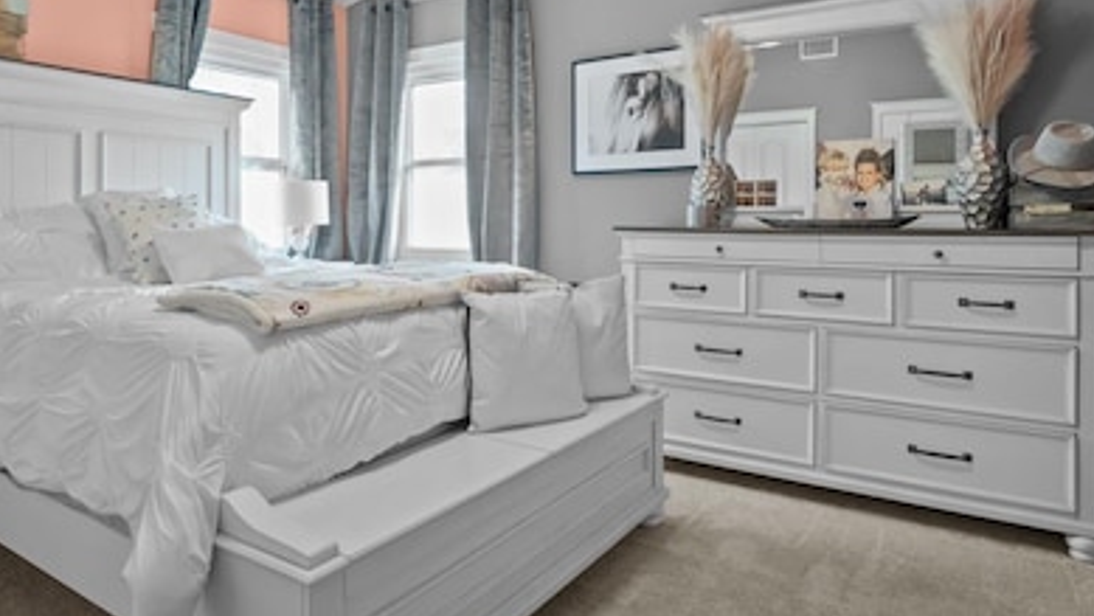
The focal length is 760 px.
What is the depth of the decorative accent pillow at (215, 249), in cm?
272.7
